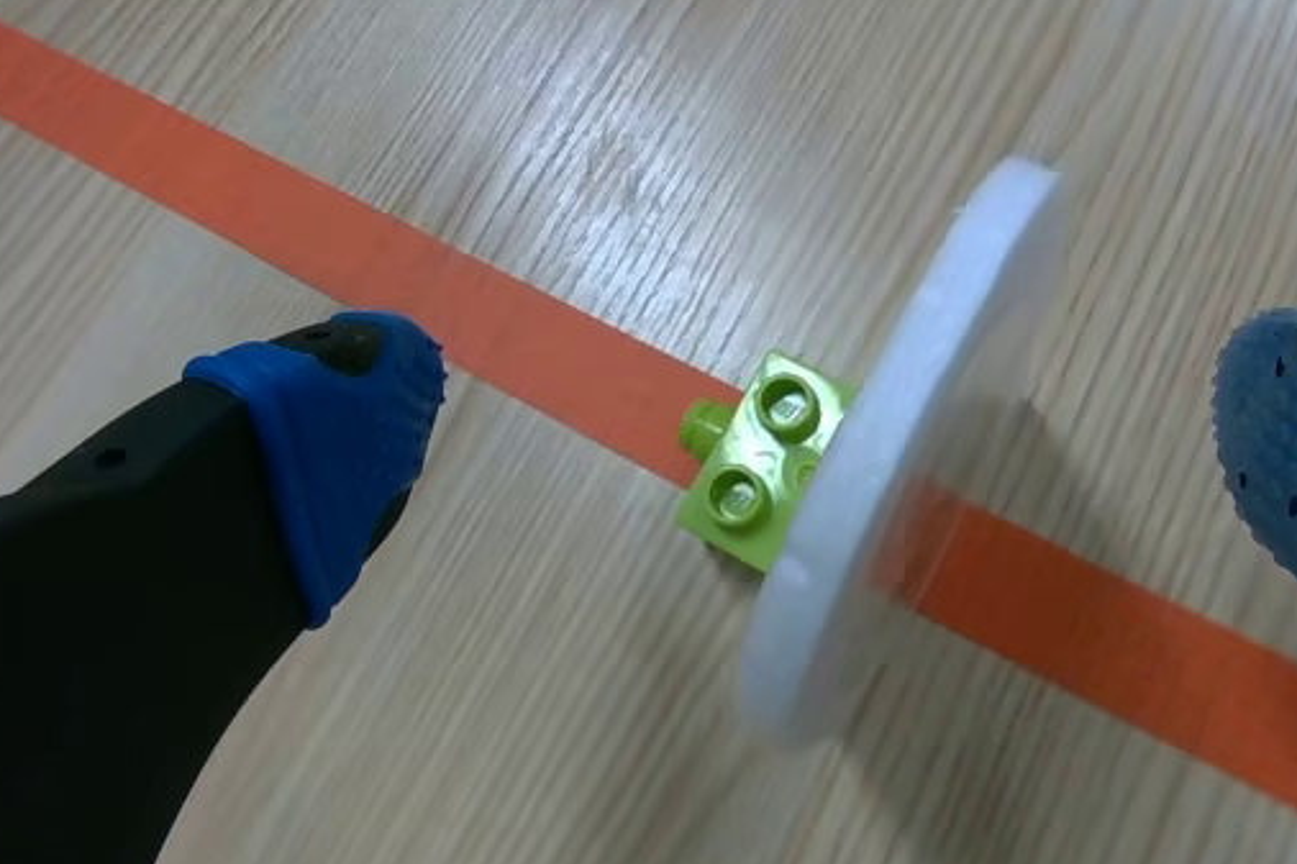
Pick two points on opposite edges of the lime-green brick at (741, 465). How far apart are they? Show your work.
Physical span ≈ 3.3 cm
Edges: (705, 544), (790, 360)
Apparent span = √((790 − 705)² + (544 − 360)²) = 203 px
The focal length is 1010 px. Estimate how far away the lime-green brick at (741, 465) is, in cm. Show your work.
Depth = focal length × physical span / apparent span = 1010 × 3.3 / 203 = 16.4 cm
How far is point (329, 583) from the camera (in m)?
0.096
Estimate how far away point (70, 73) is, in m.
0.237
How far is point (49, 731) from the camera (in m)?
0.066
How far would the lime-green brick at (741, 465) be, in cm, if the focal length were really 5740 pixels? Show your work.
Depth = focal length × physical span / apparent span = 5740 × 3.3 / 203 = 93.3 cm
